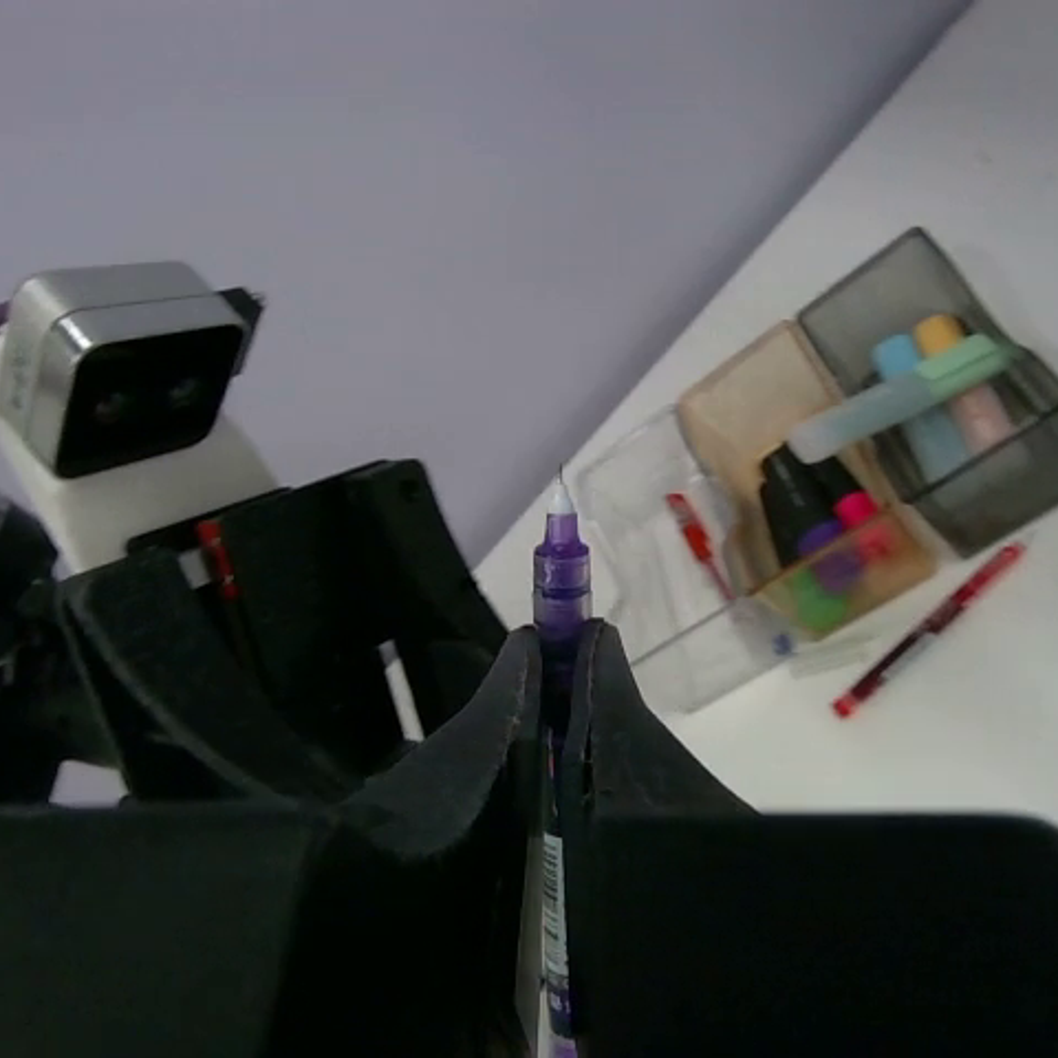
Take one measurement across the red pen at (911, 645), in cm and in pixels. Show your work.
Physical size ≈ 11.5 cm
Edge pixels: (839, 712), (1023, 542)
Size in the image = √((1023 - 839)² + (712 - 542)²) = 251 px
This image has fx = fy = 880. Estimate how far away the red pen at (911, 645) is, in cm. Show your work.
Distance = focal length × physical size / size in the image = 880 × 11.5 / 251 = 40.3 cm
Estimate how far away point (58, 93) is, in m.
0.471
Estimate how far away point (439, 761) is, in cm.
8.9
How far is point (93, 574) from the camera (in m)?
0.175
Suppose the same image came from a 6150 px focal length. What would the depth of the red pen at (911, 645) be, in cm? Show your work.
Distance = focal length × physical size / size in the image = 6150 × 11.5 / 251 = 281.8 cm
